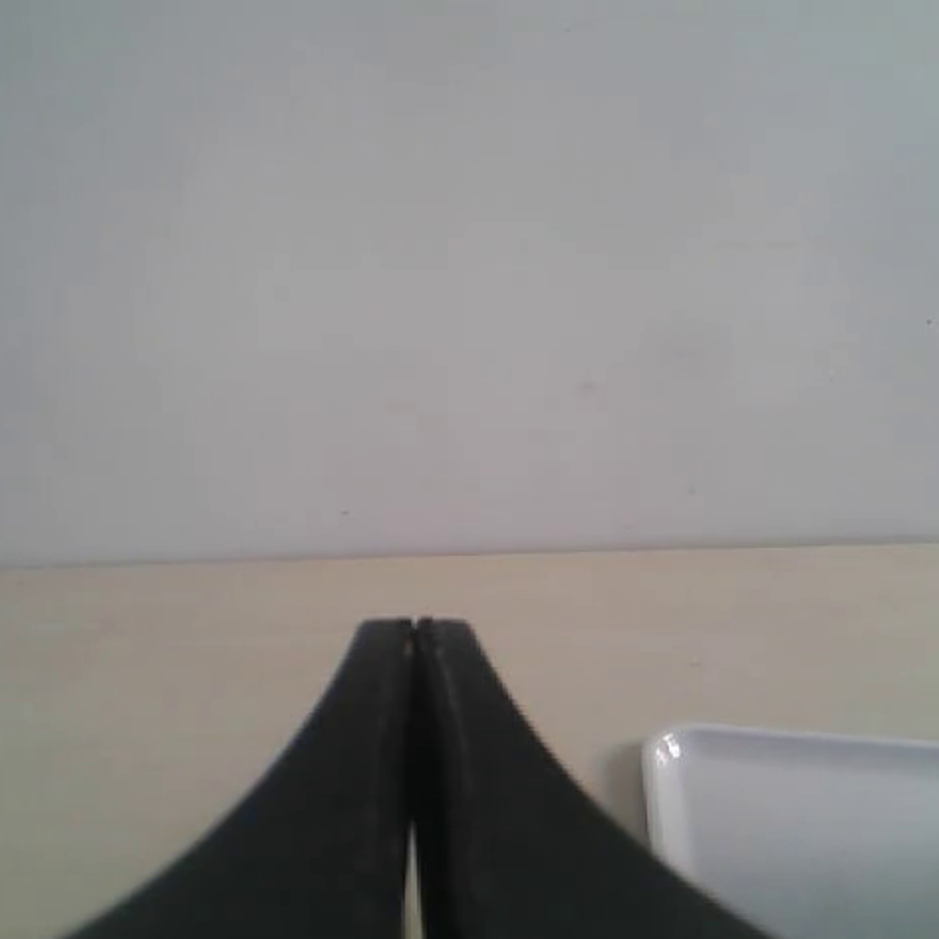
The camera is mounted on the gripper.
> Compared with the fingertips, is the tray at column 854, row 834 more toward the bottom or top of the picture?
The tray at column 854, row 834 is nearer the bottom of the picture than the fingertips.
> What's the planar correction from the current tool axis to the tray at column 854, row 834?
Move 19.2 centimetres to the right and 24.6 centimetres down.
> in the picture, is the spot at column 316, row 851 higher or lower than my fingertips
In the picture, the spot at column 316, row 851 appears lower than the fingertips.
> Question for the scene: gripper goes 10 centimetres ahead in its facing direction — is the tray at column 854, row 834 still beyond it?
yes
